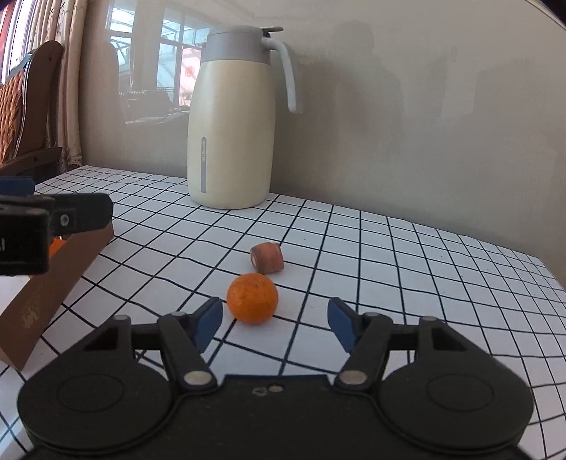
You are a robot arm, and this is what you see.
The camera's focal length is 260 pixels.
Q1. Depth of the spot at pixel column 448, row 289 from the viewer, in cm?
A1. ~25.5cm

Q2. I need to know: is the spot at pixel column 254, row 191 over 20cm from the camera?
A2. yes

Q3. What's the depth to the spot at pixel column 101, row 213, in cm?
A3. ~11.3cm

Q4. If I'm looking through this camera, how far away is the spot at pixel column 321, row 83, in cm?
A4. ~38.5cm

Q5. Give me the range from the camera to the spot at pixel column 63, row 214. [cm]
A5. ~8.5cm

